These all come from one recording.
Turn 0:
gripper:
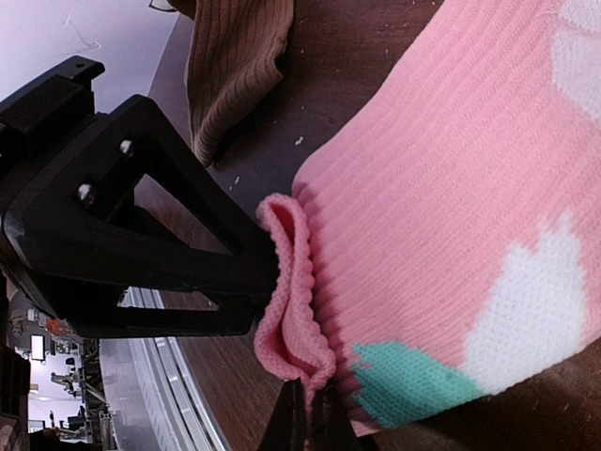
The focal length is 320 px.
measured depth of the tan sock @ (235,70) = 154 millimeters.
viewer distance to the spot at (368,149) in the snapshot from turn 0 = 90 millimeters.
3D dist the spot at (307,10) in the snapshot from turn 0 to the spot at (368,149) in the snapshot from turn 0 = 96 millimeters.
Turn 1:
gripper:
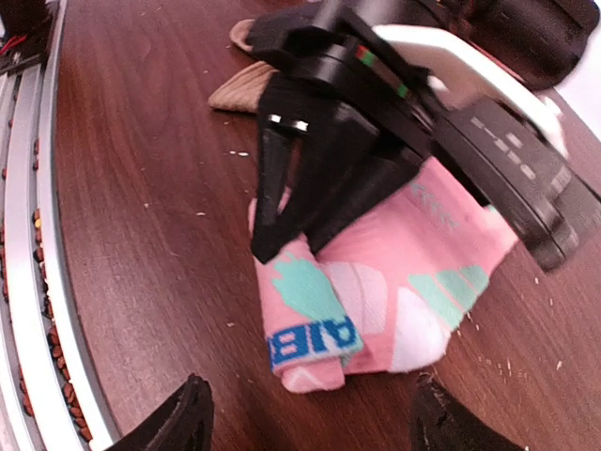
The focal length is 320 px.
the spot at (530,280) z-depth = 193 millimeters.
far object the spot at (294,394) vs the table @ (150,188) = The table @ (150,188).
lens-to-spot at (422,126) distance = 132 millimeters.
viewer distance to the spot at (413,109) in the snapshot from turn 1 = 117 millimeters.
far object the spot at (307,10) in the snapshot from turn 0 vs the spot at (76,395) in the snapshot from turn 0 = The spot at (76,395) in the snapshot from turn 0.
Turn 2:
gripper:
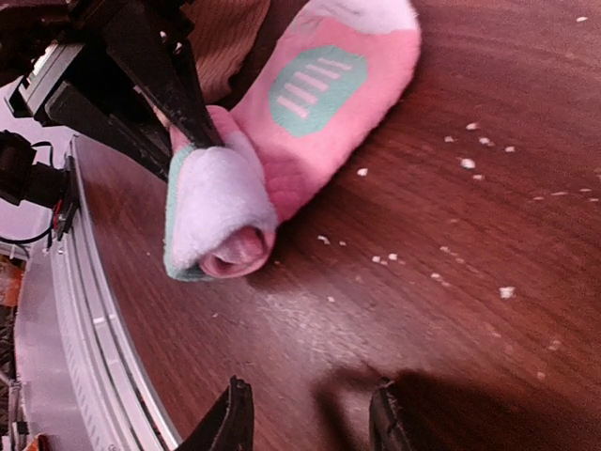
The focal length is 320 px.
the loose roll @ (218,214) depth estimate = 93 millimeters.
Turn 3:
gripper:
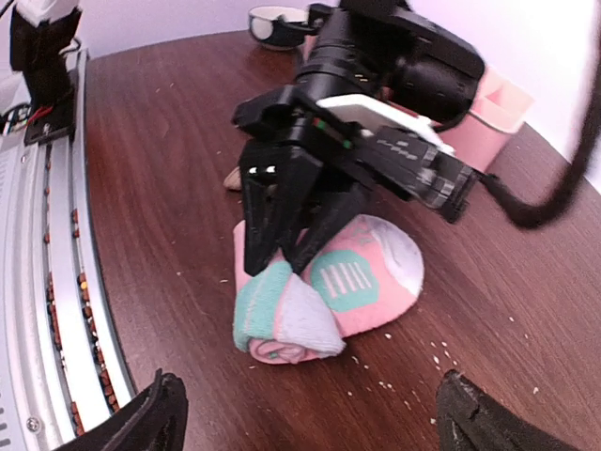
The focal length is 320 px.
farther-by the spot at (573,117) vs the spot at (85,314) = 247 millimeters.
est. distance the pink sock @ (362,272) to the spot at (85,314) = 202 millimeters.
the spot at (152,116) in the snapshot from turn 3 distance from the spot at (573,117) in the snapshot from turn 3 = 698 millimeters.
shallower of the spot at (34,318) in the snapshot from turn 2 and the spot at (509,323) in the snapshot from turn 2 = The spot at (509,323) in the snapshot from turn 2.
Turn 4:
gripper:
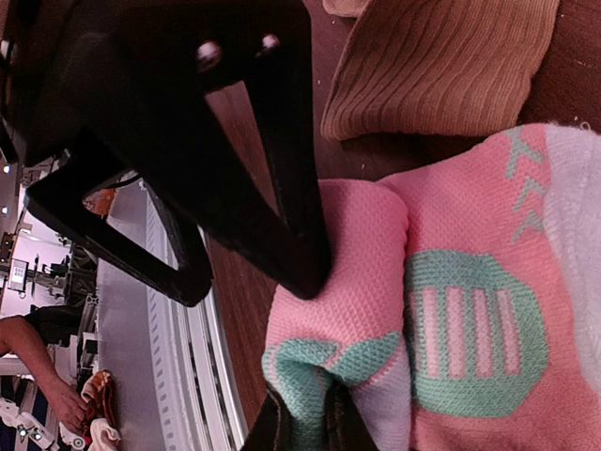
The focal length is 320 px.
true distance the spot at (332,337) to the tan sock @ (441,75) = 89 millimeters.
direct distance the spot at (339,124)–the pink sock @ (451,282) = 79 millimeters.
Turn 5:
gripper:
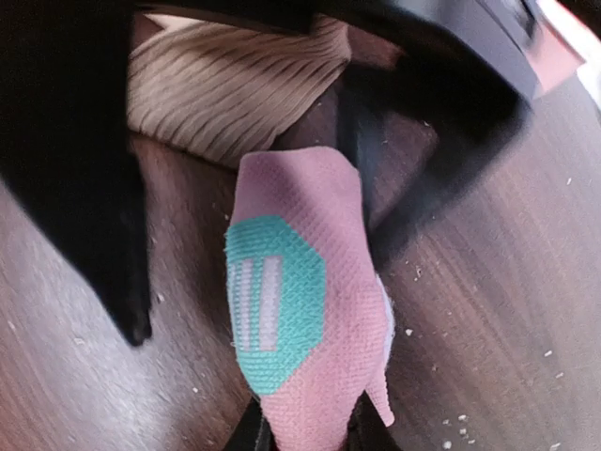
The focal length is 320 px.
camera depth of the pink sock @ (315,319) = 69 millimeters.
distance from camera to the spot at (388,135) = 155 millimeters.
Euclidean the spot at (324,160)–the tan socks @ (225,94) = 68 millimeters.
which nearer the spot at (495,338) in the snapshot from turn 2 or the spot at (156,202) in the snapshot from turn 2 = The spot at (495,338) in the snapshot from turn 2.
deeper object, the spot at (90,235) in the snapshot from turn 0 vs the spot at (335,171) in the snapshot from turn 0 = The spot at (335,171) in the snapshot from turn 0.
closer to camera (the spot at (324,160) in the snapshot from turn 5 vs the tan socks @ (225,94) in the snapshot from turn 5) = The spot at (324,160) in the snapshot from turn 5.
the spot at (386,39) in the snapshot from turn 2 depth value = 114 millimeters.
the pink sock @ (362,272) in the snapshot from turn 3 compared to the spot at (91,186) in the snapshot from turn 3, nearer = The pink sock @ (362,272) in the snapshot from turn 3.
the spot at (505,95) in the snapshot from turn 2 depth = 95 millimeters.
